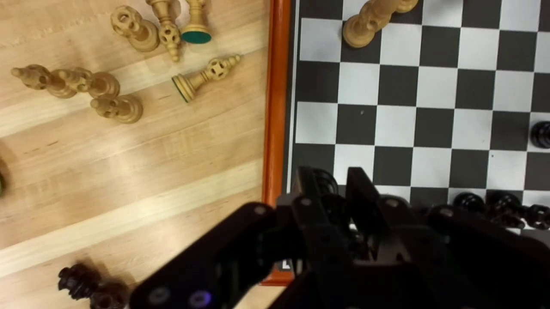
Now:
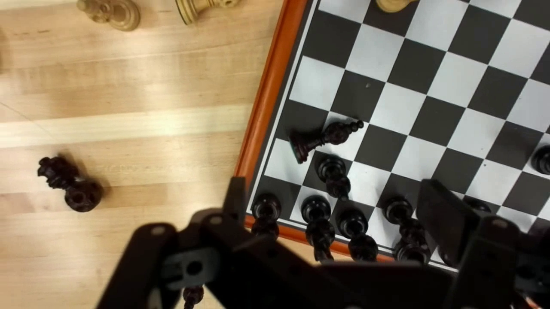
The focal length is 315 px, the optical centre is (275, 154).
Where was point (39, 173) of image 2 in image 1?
[61, 286]
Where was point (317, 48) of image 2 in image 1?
[308, 92]
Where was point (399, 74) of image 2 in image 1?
[386, 95]
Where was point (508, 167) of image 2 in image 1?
[513, 151]
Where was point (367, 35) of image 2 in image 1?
[347, 70]
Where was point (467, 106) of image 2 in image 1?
[455, 107]
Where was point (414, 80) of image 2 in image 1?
[401, 97]
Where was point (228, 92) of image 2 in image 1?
[237, 153]
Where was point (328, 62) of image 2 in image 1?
[321, 102]
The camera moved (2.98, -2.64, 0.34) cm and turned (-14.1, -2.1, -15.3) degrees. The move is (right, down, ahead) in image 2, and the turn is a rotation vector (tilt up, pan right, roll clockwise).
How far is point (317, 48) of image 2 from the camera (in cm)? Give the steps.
Same point in image 1: (308, 92)
Lens distortion: small
With the camera's turn undone = (308, 92) rotated by (14.1, 2.1, 15.3) degrees = (350, 20)
Shift in x = 350 - 317 = 33 px
Pixels from centre = 350 - 275 = 75 px
Depth = (focal length * move right - pixels from centre * move ahead) / shift = (315 * 2.98 - 75 * 0.34) / 33 = (938.7 - 25.5) / 33 = 913.2 / 33 = 27.7 cm
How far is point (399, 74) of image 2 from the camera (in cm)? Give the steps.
Same point in image 1: (386, 95)
Lens distortion: small
With the camera's turn undone = (386, 95) rotated by (14.1, 2.1, 15.3) degrees = (431, 46)
Shift in x = 431 - 399 = 32 px
Pixels from centre = 431 - 275 = 156 px
Depth = (focal length * move right - pixels from centre * move ahead) / shift = (315 * 2.98 - 156 * 0.34) / 32 = (938.7 - 53.04) / 32 = 885.66 / 32 = 27.7 cm
